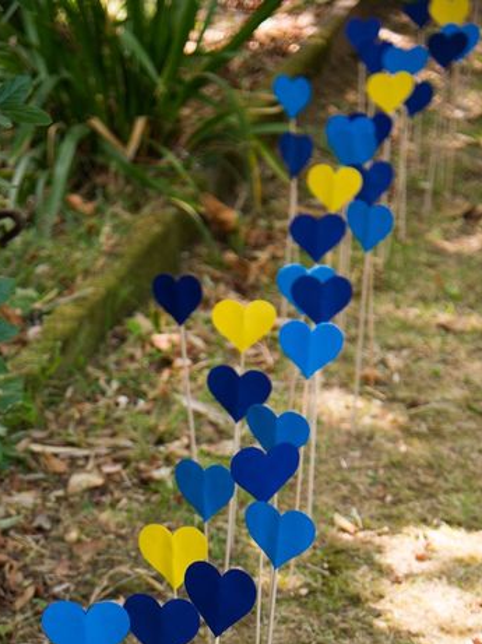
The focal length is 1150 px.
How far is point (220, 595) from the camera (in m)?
1.950
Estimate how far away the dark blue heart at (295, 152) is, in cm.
340.0
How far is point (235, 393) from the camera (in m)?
2.461
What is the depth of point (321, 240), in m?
2.994
